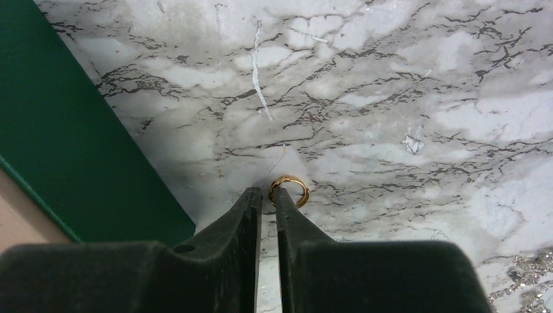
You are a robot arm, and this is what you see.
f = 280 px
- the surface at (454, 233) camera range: 16.7 cm
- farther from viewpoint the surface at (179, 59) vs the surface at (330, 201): the surface at (330, 201)
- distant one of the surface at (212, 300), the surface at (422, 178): the surface at (422, 178)
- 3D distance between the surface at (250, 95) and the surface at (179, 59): 3.4 cm
